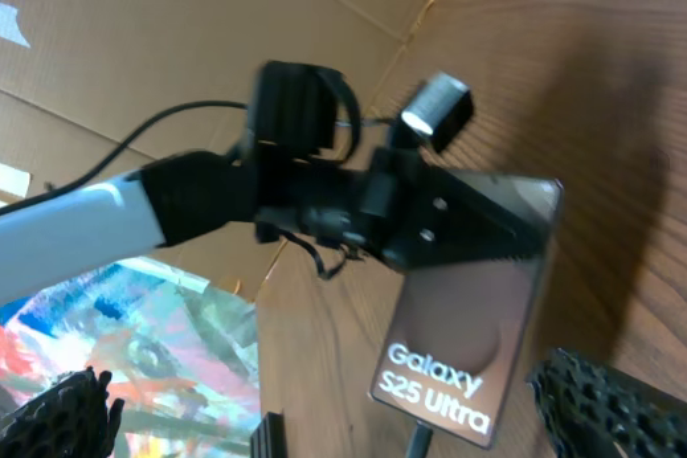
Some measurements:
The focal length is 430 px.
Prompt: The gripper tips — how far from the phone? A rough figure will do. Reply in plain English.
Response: It measures 0.19 m.

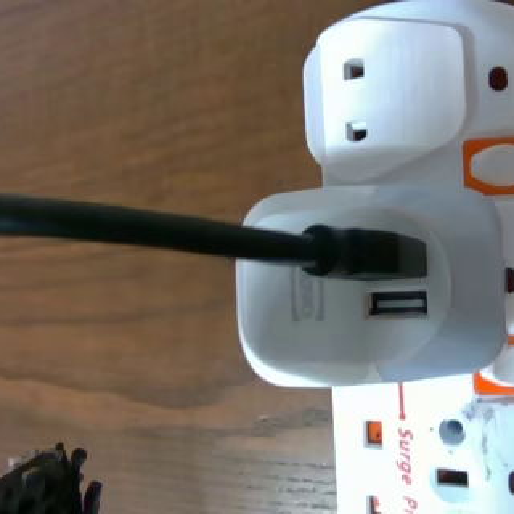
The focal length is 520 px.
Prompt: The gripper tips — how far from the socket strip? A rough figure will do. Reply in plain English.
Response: It measures 0.11 m.

